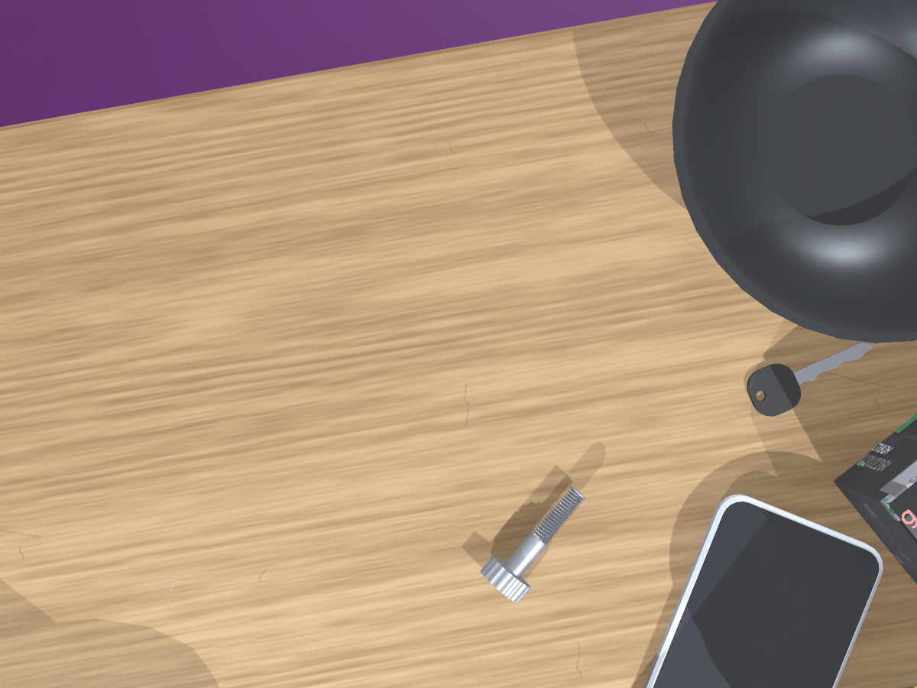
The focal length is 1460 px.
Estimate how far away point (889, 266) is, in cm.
56.2
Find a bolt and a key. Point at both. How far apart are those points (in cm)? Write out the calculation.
Bolt: at (529, 550), depth ≈ 56.4 cm
Key: at (789, 382), depth ≈ 57.3 cm
Gap in the image plane ≈ 12.1 cm
Depth gap = 57.3 − 56.4 = 0.9 cm
Straight-line distance = √(gap in the image plane² + depth gap²) = √(12.1² + 0.9²) = 12.1 cm
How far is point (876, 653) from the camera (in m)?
0.578
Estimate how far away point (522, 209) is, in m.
0.575
